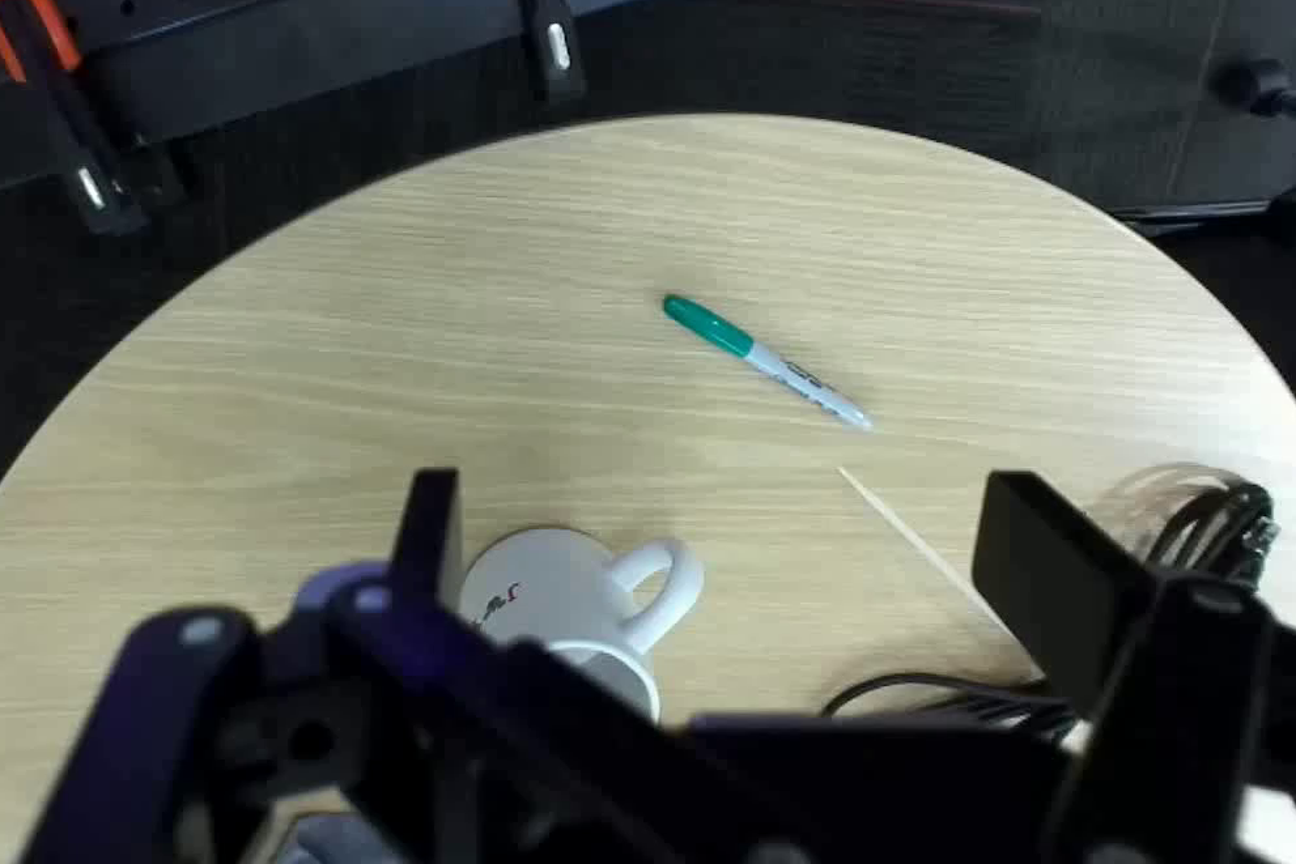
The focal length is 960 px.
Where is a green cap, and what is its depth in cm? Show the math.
Position in the image: (688, 313)
Endpoints: (664, 300), (750, 350)
Span in pixels = √((750 − 664)² + (350 − 300)²) = 99 px
Real span ≈ 5.4 cm
Depth = focal length × real span ÷ span in pixels = 960 × 5.4 ÷ 99 = 52.4 cm
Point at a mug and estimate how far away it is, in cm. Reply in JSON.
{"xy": [548, 587], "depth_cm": 47.1}
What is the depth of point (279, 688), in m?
0.11
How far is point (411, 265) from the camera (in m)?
0.48
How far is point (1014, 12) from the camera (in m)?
1.23
